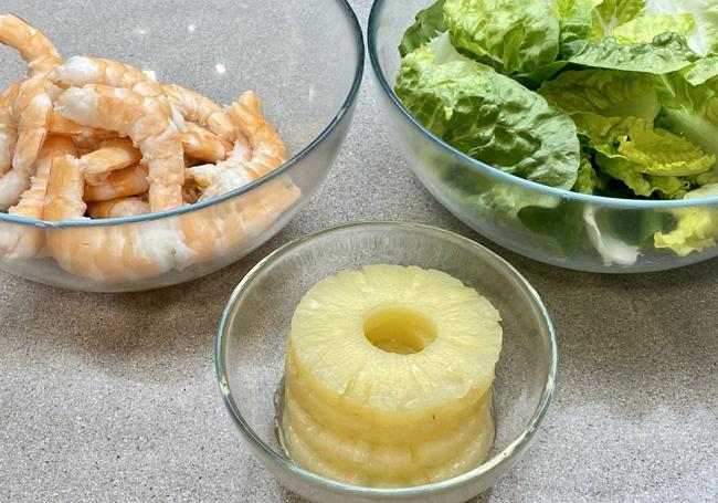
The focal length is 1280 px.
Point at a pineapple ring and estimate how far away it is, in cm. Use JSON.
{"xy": [387, 371], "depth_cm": 48.3}
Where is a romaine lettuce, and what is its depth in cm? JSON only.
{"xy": [491, 116], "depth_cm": 57.9}
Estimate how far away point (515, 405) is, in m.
0.520
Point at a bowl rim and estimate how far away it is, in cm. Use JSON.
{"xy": [367, 490], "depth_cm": 45.4}
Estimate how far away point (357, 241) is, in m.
0.563
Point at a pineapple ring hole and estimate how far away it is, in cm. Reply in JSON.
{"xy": [399, 329], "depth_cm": 52.2}
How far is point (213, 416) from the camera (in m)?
0.544
